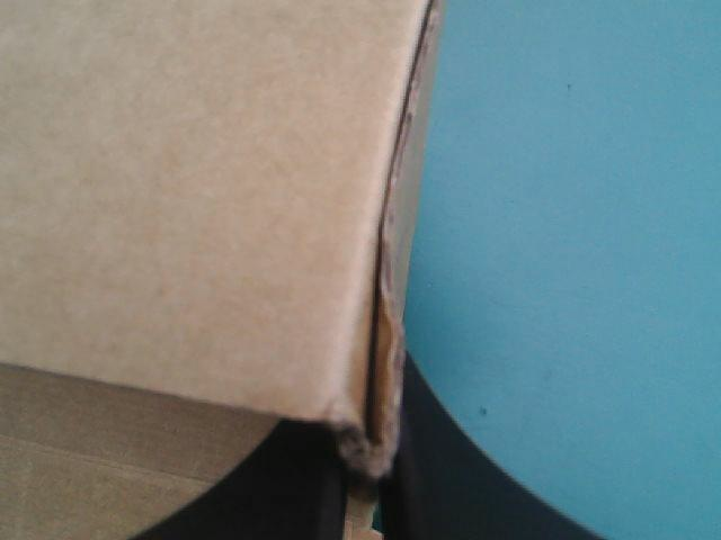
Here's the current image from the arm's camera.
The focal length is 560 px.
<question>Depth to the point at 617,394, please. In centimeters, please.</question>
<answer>27.7 centimeters.</answer>
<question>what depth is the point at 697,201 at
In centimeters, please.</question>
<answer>28.2 centimeters.</answer>
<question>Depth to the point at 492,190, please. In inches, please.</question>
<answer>11.4 inches.</answer>
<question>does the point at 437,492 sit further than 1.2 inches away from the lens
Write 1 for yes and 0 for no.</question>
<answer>1</answer>
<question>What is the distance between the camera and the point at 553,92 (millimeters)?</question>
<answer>292 millimeters.</answer>
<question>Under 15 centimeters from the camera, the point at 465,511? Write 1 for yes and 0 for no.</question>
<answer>1</answer>
